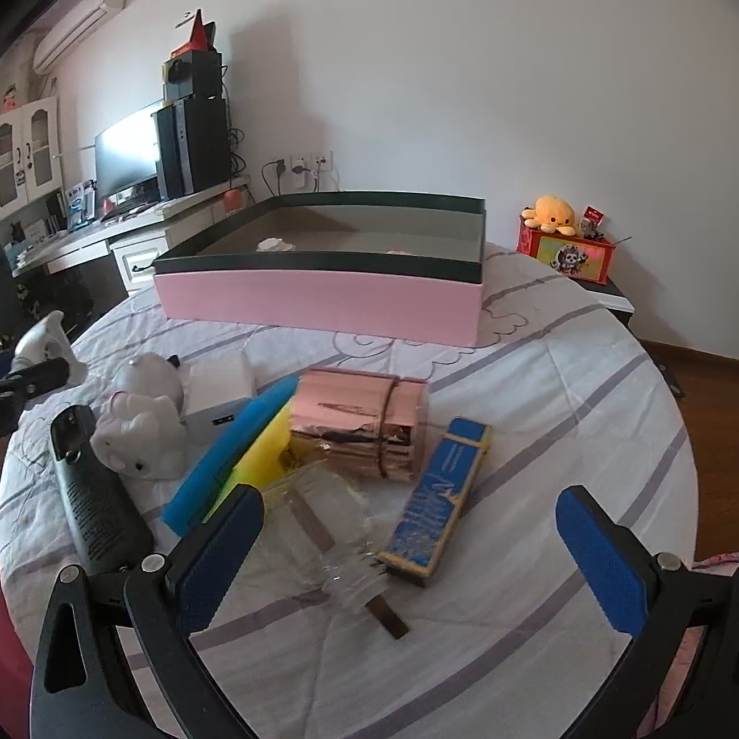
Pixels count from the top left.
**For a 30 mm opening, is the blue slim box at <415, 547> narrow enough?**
Yes.

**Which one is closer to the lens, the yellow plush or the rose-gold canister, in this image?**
The rose-gold canister.

